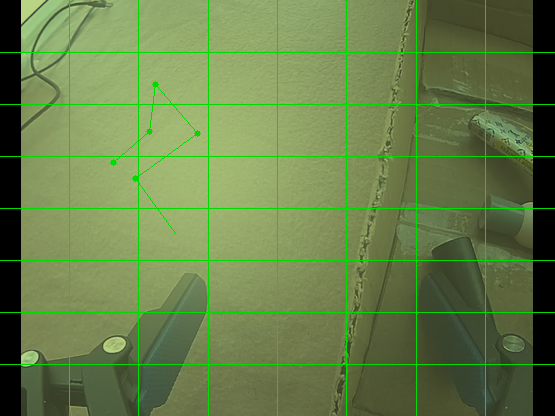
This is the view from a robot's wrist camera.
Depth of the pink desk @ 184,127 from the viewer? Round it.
Approximately 0.19 meters.
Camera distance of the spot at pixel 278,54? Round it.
0.20 meters, roughly.
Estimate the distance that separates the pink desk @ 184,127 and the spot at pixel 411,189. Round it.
Straight line: 0.13 meters.
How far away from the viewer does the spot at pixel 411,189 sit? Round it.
About 0.14 meters.
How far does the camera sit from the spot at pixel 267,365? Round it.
Approximately 0.12 meters.
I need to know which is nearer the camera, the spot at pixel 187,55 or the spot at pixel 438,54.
The spot at pixel 438,54.
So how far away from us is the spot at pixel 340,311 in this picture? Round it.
Close to 0.13 meters.
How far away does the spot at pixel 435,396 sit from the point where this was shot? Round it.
It's 0.10 meters away.
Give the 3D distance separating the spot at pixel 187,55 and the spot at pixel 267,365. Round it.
Around 0.21 meters.
